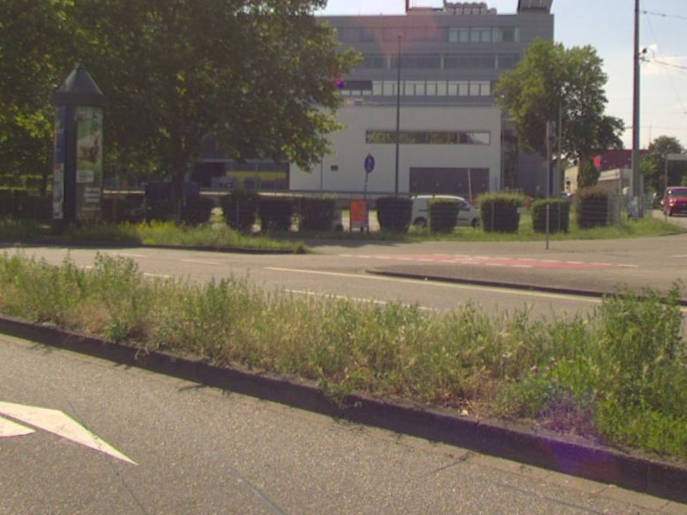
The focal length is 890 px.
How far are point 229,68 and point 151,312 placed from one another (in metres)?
30.3

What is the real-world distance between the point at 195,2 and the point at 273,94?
5.04 metres

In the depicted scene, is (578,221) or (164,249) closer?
(164,249)

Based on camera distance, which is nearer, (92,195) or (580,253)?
(580,253)

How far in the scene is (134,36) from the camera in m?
37.6

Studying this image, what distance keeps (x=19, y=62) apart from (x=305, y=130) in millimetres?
11674

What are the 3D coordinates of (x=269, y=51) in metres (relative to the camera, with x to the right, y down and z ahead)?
(-3.33, -9.02, 39.35)

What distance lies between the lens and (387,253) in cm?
2532

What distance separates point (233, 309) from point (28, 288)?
11.4ft

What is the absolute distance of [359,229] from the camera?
98.8 feet

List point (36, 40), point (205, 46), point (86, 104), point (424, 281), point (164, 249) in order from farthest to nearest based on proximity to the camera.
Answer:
point (205, 46) → point (36, 40) → point (86, 104) → point (164, 249) → point (424, 281)

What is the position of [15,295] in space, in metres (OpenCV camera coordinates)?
(-3.37, 0.37, 9.38)

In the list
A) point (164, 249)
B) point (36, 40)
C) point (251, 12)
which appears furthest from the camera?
point (251, 12)

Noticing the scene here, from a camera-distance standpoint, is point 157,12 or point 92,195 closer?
point 92,195

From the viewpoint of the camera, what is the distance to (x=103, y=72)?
36.8 metres

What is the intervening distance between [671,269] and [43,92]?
2358cm

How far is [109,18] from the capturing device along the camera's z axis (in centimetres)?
3529

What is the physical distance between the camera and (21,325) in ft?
28.4

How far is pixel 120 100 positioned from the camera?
33.8 m

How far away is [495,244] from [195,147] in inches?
528

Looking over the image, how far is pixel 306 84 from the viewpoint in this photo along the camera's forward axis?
38.1 meters

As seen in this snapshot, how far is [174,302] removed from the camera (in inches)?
347

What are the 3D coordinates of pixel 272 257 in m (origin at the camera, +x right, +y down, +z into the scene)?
(-1.85, -0.02, 23.63)
